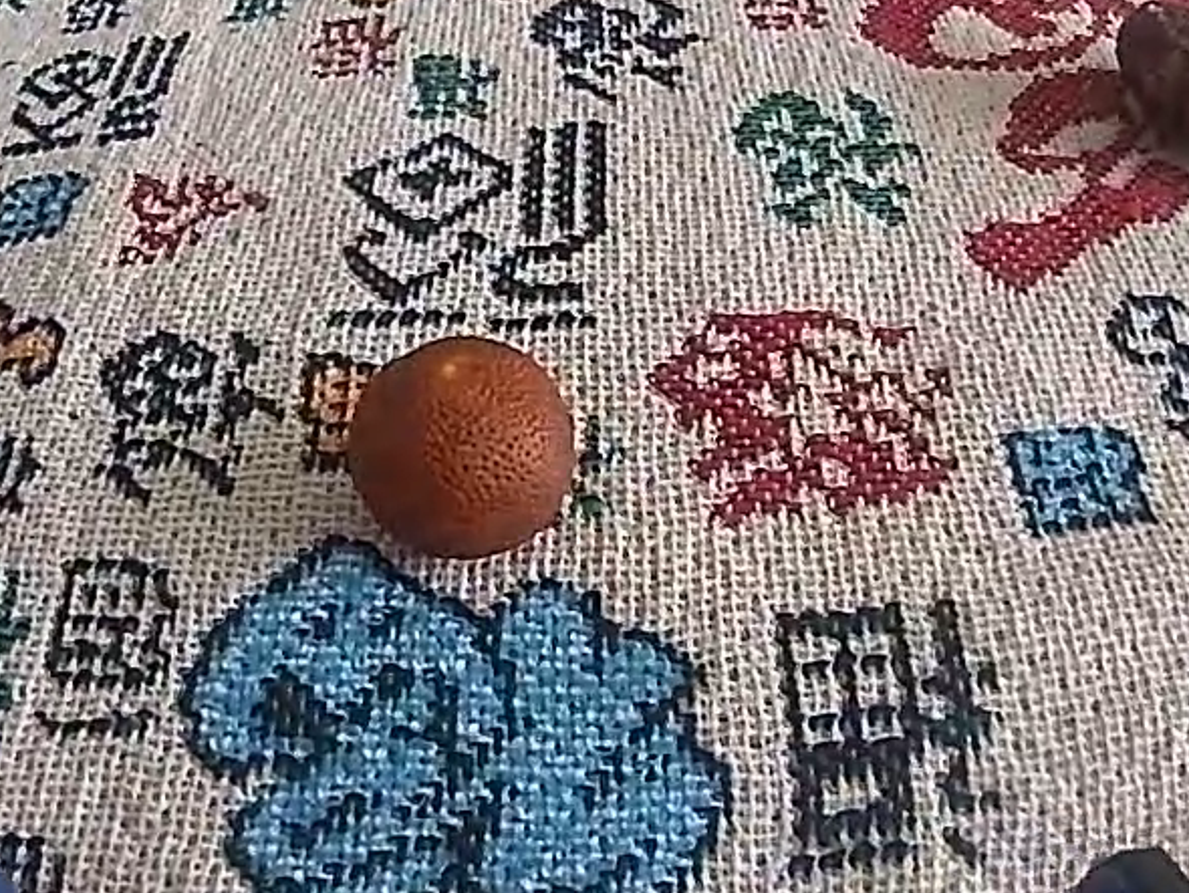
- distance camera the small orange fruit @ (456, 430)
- 167 millimeters.
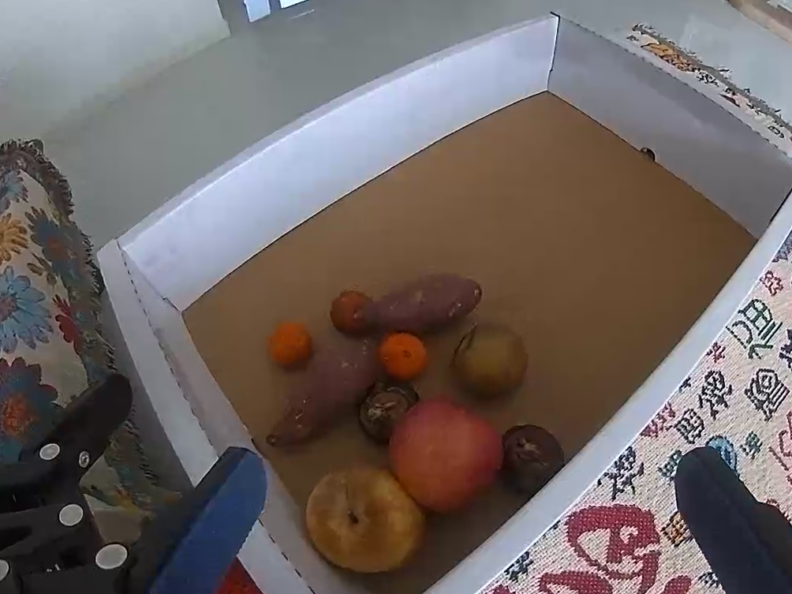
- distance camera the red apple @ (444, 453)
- 249 millimeters.
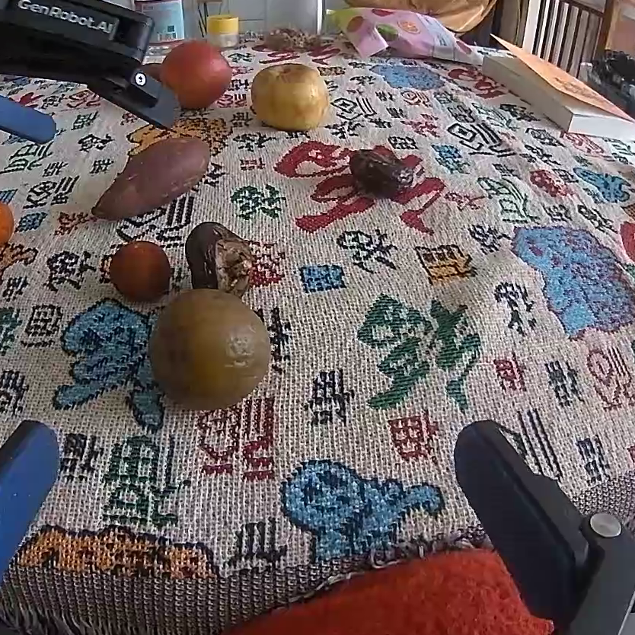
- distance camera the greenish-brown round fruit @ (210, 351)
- 170 millimeters.
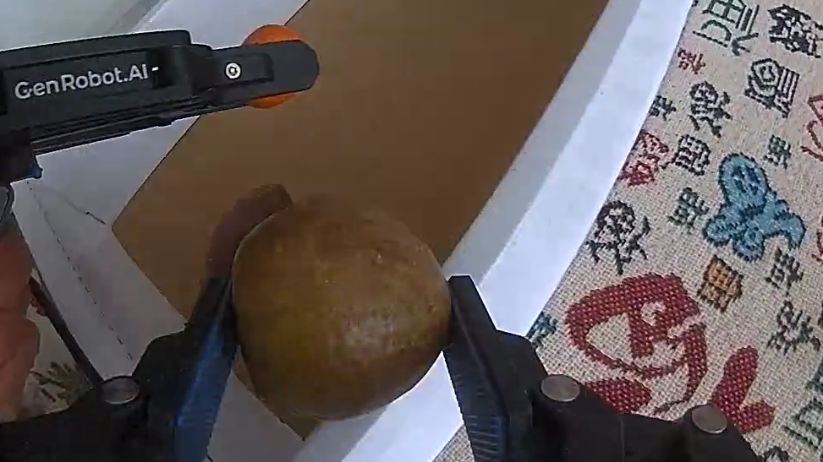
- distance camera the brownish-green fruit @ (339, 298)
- 99 millimeters.
